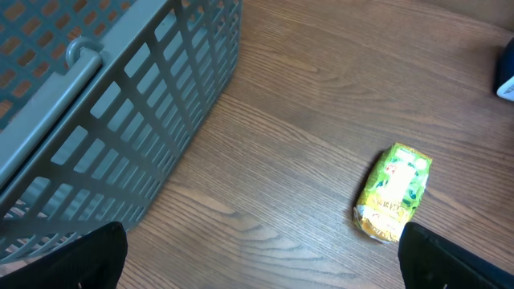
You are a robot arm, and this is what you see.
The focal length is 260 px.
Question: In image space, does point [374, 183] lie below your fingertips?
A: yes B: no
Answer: B: no

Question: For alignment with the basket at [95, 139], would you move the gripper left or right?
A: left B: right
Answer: A: left

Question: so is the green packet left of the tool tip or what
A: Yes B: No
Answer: B: No

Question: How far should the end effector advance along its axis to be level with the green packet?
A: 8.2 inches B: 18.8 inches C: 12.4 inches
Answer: A: 8.2 inches

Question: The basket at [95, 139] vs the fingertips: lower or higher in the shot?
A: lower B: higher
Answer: B: higher

